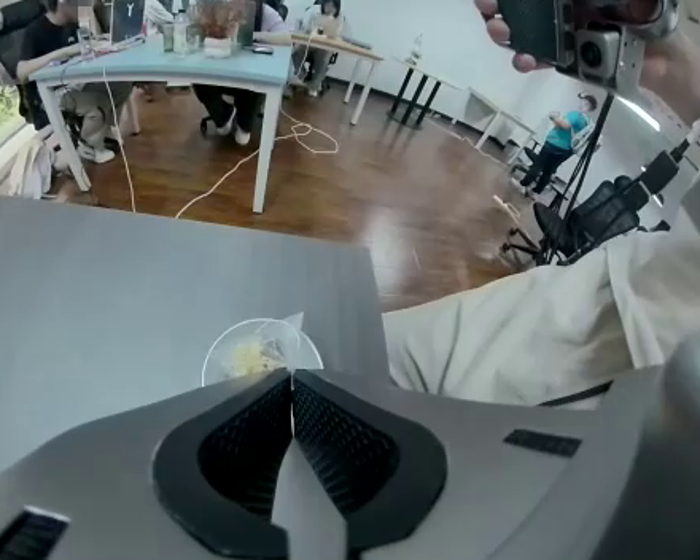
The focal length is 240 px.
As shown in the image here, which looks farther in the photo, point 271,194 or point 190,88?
point 190,88

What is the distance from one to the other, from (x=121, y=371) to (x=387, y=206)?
5.727 ft

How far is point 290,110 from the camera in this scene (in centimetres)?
201.9

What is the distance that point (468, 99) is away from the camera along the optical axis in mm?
3673

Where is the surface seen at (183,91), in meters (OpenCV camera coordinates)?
(-1.649, -1.969, 1.635)

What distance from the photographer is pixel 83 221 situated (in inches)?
7.40

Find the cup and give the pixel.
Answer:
[258,350]

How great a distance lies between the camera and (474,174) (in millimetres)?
2873

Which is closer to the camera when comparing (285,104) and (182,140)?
(182,140)

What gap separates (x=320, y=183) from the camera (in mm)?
1558

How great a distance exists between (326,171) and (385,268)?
861mm

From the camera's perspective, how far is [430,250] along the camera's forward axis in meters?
1.649

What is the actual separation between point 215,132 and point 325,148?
0.915 m

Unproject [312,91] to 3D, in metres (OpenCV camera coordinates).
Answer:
(-0.358, -2.304, 2.392)

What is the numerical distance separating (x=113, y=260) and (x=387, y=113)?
12.013 ft

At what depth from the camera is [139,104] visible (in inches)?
51.39

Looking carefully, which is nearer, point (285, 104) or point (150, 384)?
point (150, 384)

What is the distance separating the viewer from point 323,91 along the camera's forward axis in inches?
104.27
